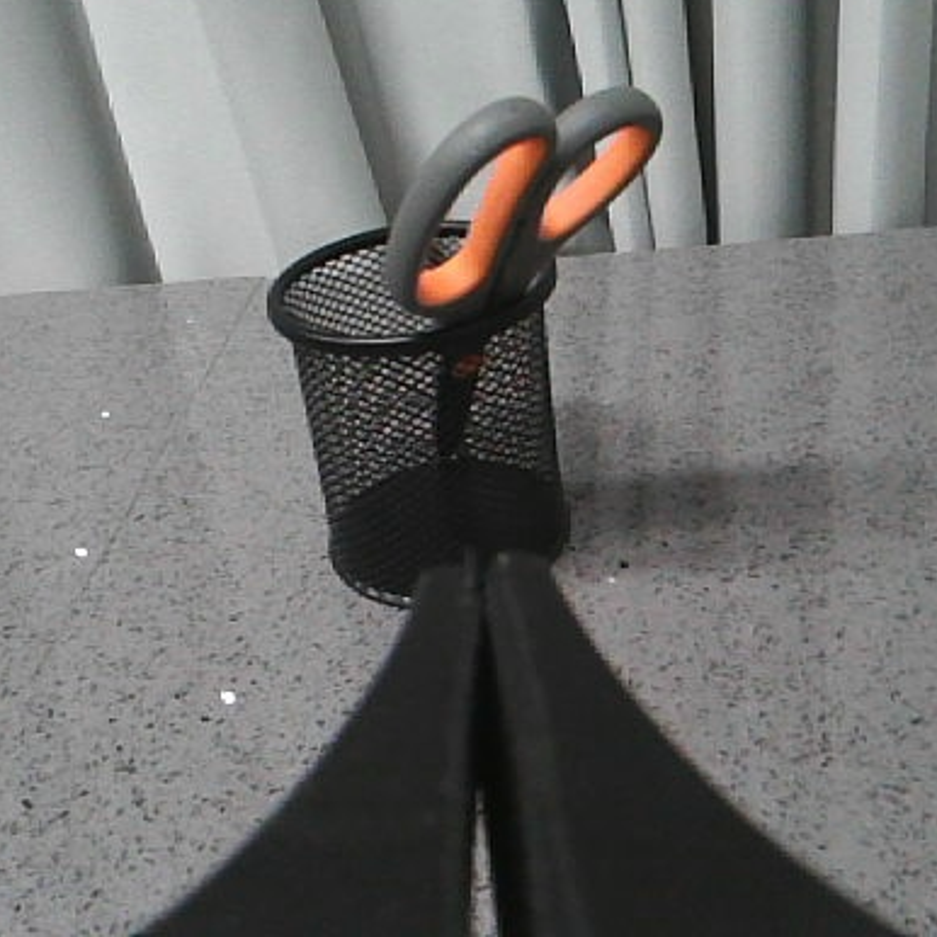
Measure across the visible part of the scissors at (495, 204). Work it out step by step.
Actual span ≈ 7.5 cm
Edge pixels: (401, 304), (605, 89)
Span in the image = sqrt((605 - 401)^2 + (304 - 89)^2) = 296 px
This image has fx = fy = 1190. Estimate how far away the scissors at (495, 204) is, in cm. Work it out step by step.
Depth = focal length * actual span / span in the image = 1190 * 7.5 / 296 = 30.2 cm
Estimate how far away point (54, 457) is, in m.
0.480
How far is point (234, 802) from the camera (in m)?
0.310
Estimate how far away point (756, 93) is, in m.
0.590
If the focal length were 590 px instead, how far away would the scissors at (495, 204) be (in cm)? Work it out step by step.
Depth = focal length * actual span / span in the image = 590 * 7.5 / 296 = 14.9 cm
